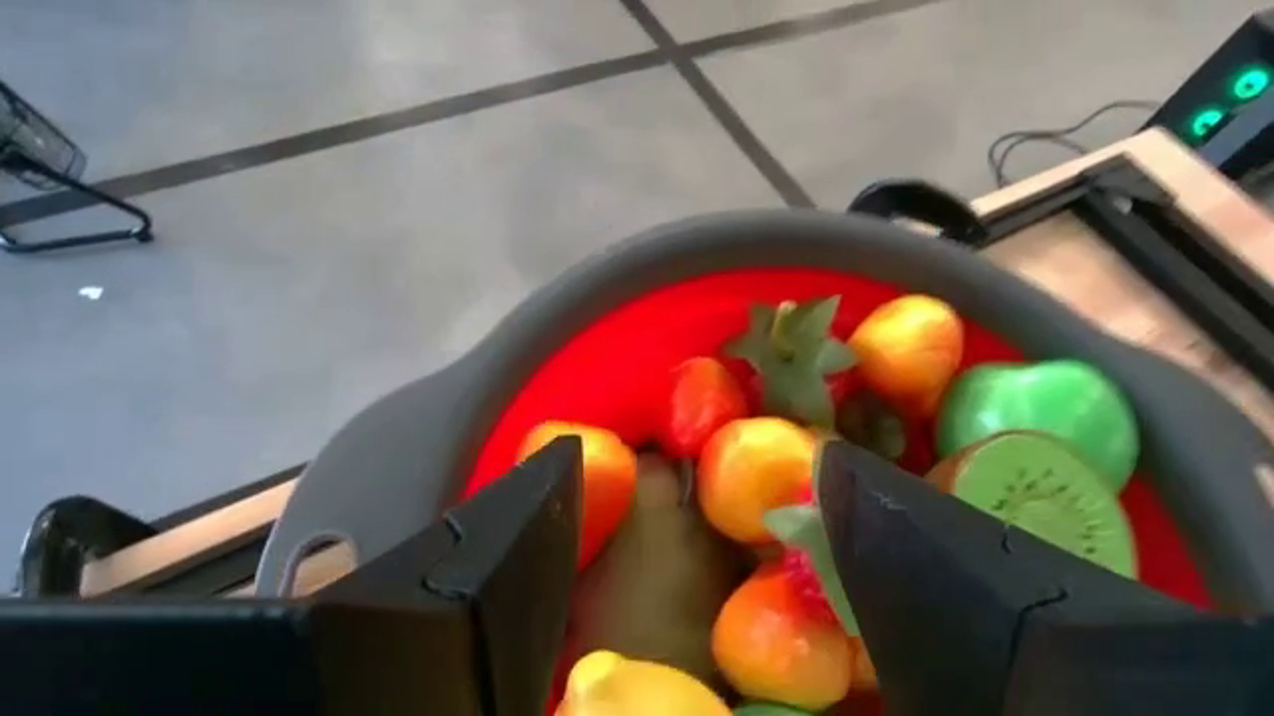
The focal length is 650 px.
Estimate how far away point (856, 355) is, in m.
0.179
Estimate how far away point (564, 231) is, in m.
1.593
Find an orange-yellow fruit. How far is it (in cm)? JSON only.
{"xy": [759, 454], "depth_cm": 15.3}
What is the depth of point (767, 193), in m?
1.768
